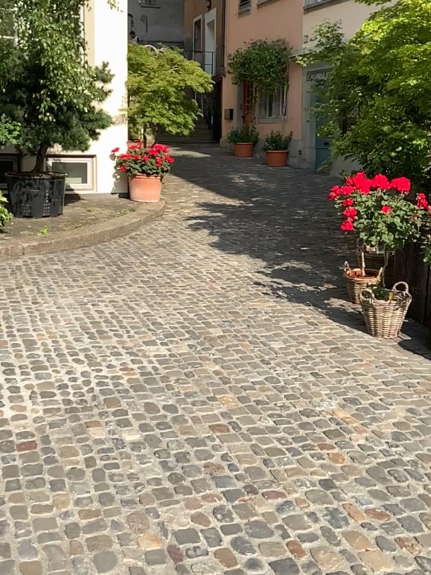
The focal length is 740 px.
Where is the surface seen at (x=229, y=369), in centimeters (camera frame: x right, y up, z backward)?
(8, -48, -439)

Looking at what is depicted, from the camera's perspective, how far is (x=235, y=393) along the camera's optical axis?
13.2 ft

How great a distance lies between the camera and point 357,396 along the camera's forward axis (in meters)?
4.04

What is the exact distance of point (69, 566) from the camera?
2.50 m

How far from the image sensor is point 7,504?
112 inches

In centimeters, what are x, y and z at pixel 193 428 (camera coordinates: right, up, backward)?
(-10, -67, -357)

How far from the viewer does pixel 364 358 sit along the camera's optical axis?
15.4 feet

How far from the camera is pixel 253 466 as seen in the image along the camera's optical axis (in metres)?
3.22

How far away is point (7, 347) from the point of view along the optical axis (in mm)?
4563

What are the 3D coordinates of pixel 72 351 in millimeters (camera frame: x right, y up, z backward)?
(-870, -391, -4554)

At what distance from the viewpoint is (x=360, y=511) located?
291 cm

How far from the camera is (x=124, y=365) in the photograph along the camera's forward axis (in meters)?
4.36

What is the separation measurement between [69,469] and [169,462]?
16.6 inches
